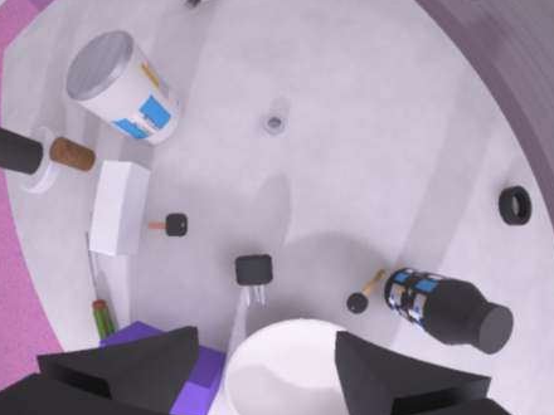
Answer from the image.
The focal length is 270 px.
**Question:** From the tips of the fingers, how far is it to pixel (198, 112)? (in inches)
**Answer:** Around 9.6 in.

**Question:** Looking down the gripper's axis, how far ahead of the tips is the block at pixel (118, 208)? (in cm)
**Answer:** Around 8.5 cm.

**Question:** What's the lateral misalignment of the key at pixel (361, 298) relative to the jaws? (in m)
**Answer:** Right by 0.084 m.

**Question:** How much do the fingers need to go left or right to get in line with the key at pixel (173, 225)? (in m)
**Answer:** Left by 0.103 m.

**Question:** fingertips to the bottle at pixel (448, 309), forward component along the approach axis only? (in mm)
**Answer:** Around 19 mm.

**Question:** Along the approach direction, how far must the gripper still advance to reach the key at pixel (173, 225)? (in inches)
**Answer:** Around 5.0 in.

